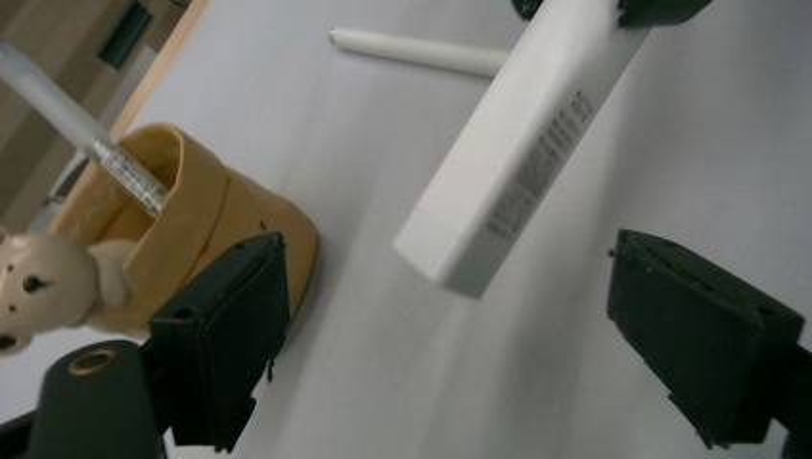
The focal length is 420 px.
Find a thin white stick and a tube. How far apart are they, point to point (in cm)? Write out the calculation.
Thin white stick: pixel (422, 50), depth: about 21.1 cm
Tube: pixel (498, 173), depth: about 8.8 cm
Difference in the image plane: about 8.0 cm
Depth difference = 21.1 - 8.8 = 12.3 cm
Straight-line distance = sqrt(difference in the image plane^2 + depth difference^2) = sqrt(8.0^2 + 12.3^2) = 14.7 cm
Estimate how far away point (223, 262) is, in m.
0.082
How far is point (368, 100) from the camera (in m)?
0.230
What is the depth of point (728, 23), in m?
0.153
